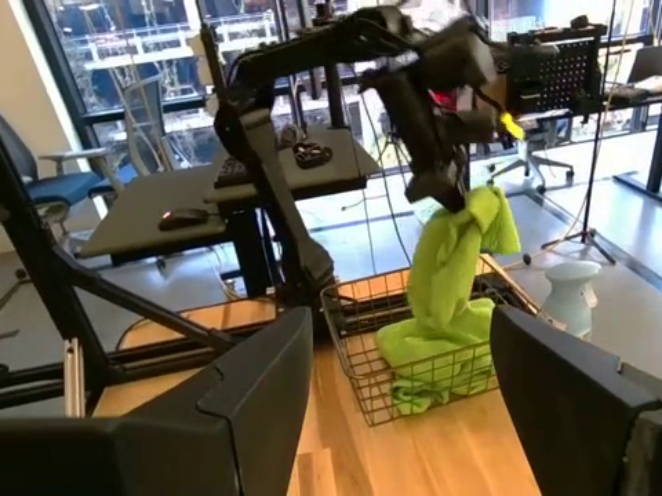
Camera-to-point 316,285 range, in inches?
29.1
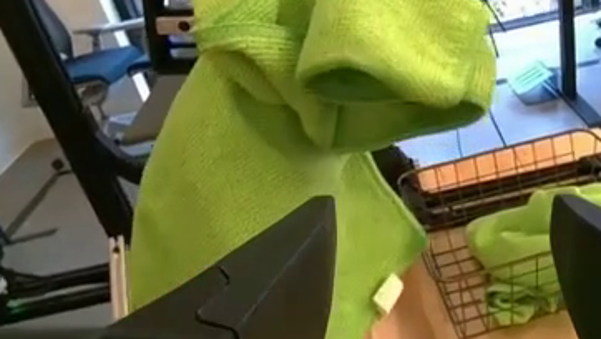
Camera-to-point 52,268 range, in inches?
104.6
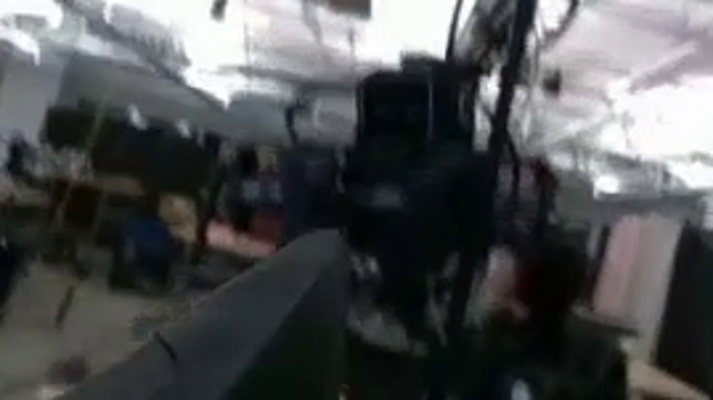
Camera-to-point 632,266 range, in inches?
202.4
